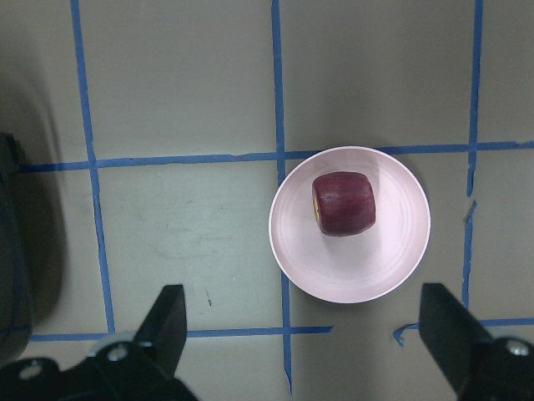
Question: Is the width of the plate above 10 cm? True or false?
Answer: True

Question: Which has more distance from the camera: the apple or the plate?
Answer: plate

